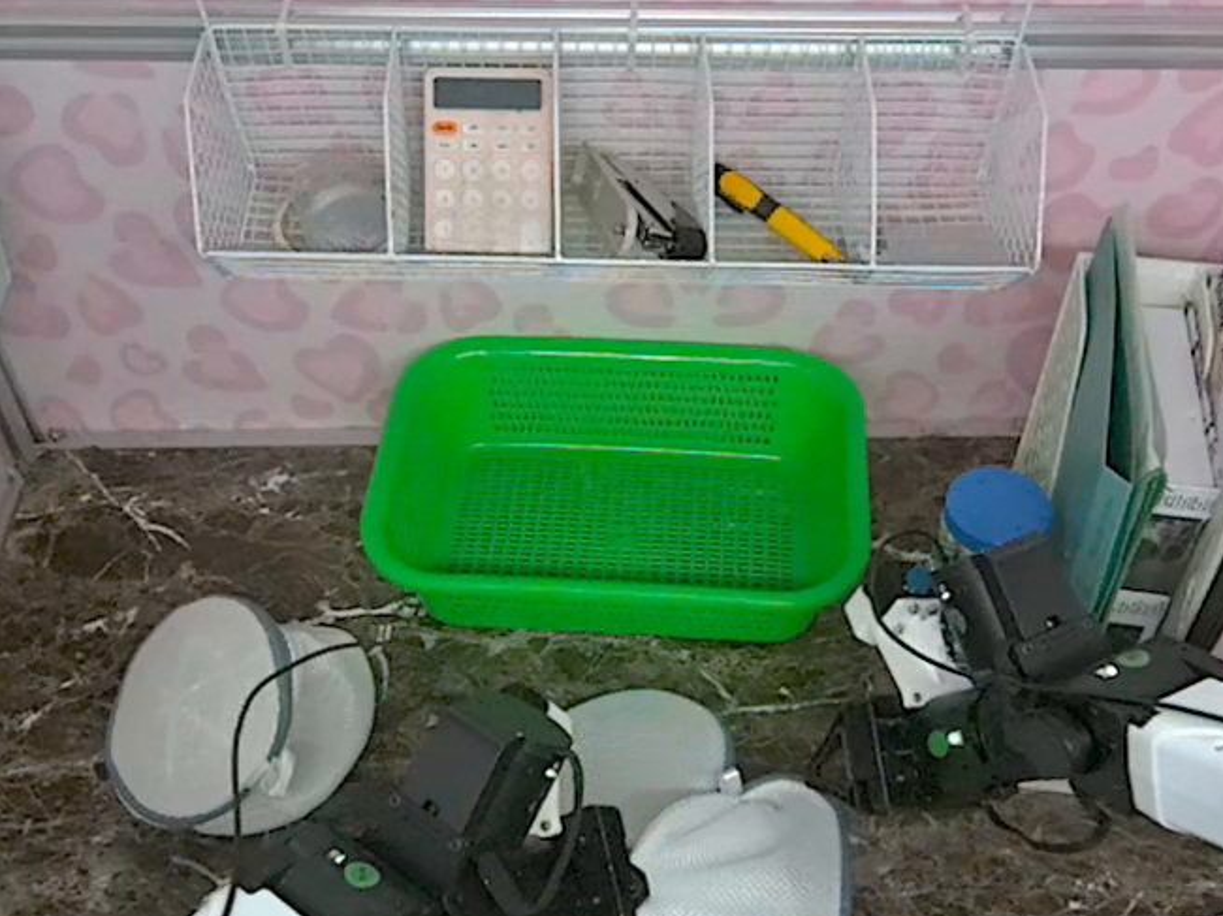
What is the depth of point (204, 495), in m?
1.204
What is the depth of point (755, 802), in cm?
92.0
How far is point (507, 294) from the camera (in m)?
1.164
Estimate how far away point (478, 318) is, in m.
1.184
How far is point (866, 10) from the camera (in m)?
0.975
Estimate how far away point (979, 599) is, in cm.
73.7
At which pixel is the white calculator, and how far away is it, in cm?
(486, 128), 96.0 cm
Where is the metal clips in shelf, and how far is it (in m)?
(672, 230), 0.933 m
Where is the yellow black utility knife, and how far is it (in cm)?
(727, 183), 100.6 cm
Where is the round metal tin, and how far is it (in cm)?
(335, 217), 94.7 cm
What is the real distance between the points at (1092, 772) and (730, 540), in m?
0.524
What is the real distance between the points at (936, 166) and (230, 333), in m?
0.593
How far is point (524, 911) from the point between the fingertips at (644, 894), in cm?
16.6
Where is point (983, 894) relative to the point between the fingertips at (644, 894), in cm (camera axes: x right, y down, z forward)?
23.3, 3.3, 13.5
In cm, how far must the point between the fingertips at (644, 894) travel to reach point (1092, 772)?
28.2
